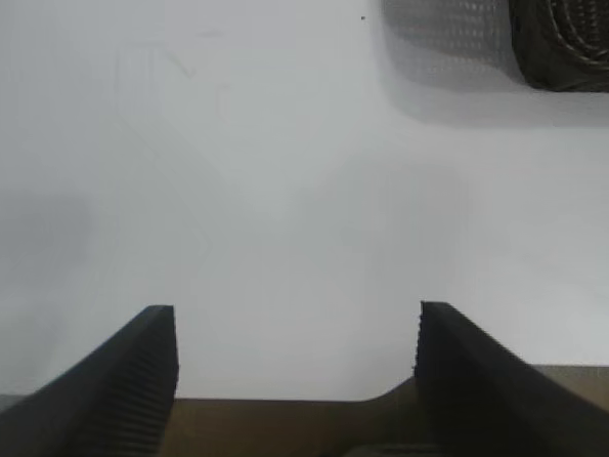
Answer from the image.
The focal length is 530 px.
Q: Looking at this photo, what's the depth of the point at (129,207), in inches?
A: Around 14.0 inches.
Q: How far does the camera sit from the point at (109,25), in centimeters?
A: Roughly 38.5 centimeters from the viewpoint.
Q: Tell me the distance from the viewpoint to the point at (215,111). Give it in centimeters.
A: The point at (215,111) sits about 37.4 centimeters away.
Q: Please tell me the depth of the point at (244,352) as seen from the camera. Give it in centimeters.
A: Estimated at 33.8 centimeters.
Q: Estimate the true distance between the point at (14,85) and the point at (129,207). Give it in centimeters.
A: Somewhere around 12.3 centimeters.
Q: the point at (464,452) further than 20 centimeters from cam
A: nope
